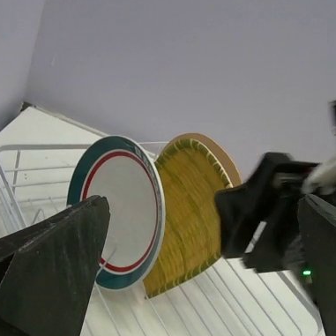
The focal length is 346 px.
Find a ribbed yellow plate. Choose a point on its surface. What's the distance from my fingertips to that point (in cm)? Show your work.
Where the fingertips would meet: pixel (203, 202), depth ≈ 14.9 cm
Ribbed yellow plate: pixel (188, 212), depth ≈ 47.3 cm
Ahead = object depth - fingertip depth = 47.3 - 14.9 = 32.4 cm
Right of the fingertips ≈ -3.3 cm
Down from the fingertips ≈ 5.0 cm
Distance = √(ahead² + right² + down²) = √(32.4² + (-3.3)² + 5.0²) = 32.9 cm
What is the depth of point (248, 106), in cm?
75.6
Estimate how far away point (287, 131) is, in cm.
78.9
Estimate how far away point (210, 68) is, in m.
0.710
